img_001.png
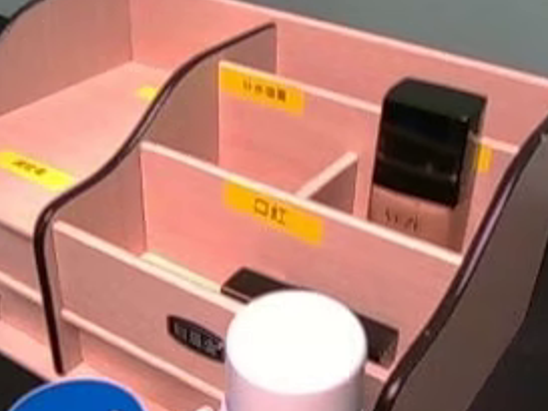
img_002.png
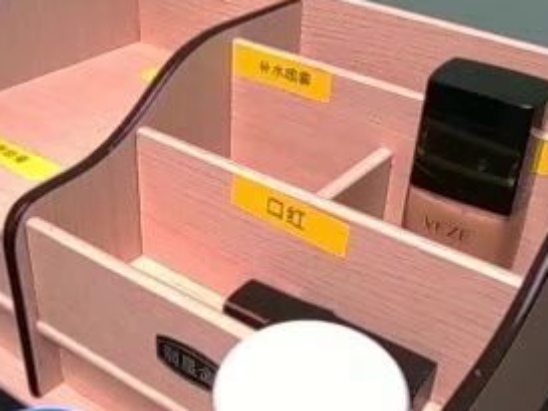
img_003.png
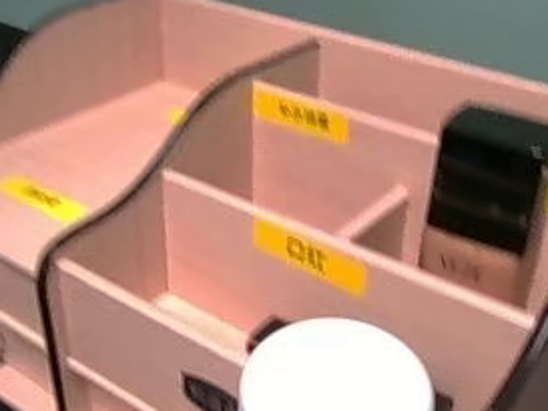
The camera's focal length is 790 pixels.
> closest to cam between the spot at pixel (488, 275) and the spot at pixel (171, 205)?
The spot at pixel (488, 275).
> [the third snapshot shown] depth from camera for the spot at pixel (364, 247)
30.4 centimeters.
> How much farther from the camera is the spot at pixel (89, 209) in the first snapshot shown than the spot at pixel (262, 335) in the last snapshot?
5.3 centimeters.
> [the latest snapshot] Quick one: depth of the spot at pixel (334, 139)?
33.5 centimeters.
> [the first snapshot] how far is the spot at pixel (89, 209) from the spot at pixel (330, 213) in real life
10.7 centimeters.
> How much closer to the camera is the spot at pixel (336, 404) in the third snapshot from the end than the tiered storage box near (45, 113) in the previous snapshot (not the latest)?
17.7 centimeters.
